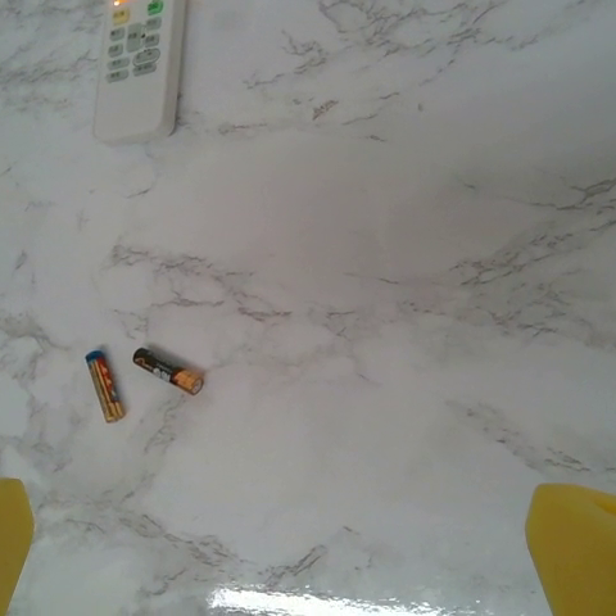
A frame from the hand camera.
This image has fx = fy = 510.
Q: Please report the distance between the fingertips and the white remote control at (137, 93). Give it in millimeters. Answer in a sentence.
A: Measured from the fingertips, the white remote control at (137, 93) is 269mm away.
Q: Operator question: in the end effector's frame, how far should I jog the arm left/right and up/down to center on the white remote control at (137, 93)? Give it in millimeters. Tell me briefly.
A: Move 83mm left and 66mm up.
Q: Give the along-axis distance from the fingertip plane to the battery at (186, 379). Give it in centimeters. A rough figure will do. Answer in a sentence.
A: For the fingertips to be even with the battery at (186, 379), the arm must advance 15cm.
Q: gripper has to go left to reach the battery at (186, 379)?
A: Yes
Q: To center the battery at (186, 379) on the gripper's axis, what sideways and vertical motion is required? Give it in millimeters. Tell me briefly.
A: The gripper should go 48mm left and 69mm down.
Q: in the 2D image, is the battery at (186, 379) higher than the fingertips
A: Yes.
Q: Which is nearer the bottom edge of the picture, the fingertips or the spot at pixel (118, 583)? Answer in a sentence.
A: The spot at pixel (118, 583) is closer to the bottom edge than the fingertips.
